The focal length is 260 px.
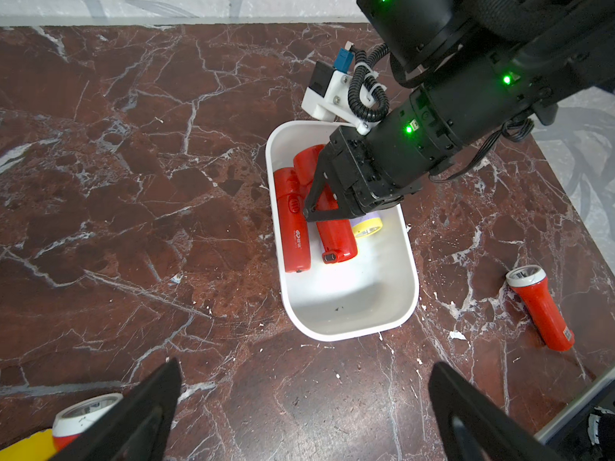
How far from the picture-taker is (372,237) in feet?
1.224

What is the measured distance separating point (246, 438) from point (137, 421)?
0.253m

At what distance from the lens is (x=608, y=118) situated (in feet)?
1.707

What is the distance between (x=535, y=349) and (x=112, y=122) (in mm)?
679

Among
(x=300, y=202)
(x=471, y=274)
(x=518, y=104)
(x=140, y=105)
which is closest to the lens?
(x=518, y=104)

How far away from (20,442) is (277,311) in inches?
9.64

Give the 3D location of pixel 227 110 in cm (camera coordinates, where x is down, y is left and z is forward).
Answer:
(-16.5, 11.8, 37.8)

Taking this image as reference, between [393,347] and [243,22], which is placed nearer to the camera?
[393,347]

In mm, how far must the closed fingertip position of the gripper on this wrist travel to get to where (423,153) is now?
170

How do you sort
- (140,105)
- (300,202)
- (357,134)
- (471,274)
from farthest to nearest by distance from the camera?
(471,274) → (140,105) → (300,202) → (357,134)

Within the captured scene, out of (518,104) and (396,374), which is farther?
(396,374)

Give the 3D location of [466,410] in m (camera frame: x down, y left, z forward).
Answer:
(0.048, -0.045, 0.074)

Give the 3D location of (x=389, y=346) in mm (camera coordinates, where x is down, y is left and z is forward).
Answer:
(143, -108, 343)

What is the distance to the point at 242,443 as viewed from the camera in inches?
10.61

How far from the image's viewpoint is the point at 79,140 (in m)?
0.310

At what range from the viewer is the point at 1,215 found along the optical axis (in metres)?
0.267

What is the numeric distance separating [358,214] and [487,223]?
354 mm

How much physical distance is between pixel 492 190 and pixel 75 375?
0.647m

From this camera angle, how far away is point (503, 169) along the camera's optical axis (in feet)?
1.667

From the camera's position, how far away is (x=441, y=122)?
182 millimetres

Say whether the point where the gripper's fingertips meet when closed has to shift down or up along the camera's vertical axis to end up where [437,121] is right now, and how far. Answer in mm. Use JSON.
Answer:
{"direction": "up", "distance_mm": 122}

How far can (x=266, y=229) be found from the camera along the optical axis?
0.343 meters

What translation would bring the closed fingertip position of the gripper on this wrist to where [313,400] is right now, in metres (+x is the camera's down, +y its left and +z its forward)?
(0.134, -0.008, 0.204)

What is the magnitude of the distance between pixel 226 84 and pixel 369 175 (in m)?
0.300

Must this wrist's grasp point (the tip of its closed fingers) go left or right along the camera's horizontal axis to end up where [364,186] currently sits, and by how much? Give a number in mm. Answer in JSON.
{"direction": "right", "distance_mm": 45}

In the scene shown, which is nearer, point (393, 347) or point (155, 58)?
point (393, 347)

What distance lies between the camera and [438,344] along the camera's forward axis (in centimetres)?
36.3
